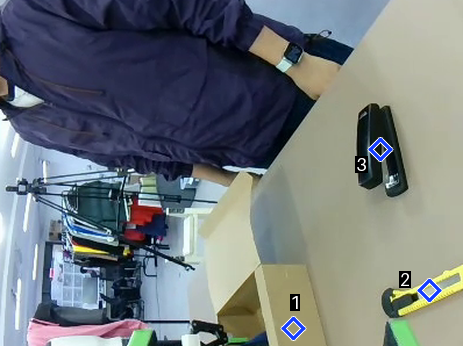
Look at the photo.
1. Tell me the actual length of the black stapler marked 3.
0.115 m.
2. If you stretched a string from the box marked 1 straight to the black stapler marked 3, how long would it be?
0.298 m.
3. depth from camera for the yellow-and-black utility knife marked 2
0.444 m.
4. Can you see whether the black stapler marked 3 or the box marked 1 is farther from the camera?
The box.
